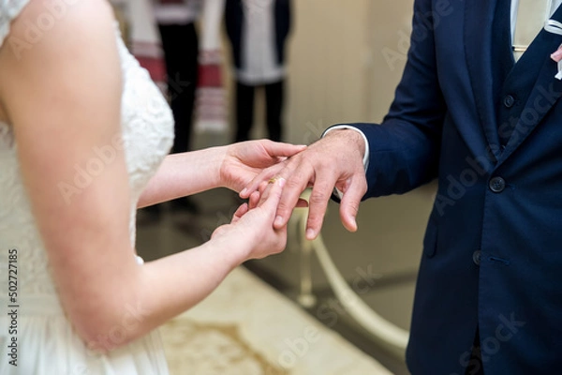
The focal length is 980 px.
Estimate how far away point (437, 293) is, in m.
1.267
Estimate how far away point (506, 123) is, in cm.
117.6
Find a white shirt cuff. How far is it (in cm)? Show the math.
Location: (364, 157)
Edge pixels: (342, 197), (349, 126)
Apparent size = sqrt((349 - 342)^2 + (197 - 126)^2) = 71 px
True size ≈ 9.3 cm
Depth = focal length * true size / apparent size = 980 * 9.3 / 71 = 128.4 cm
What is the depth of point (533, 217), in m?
1.146
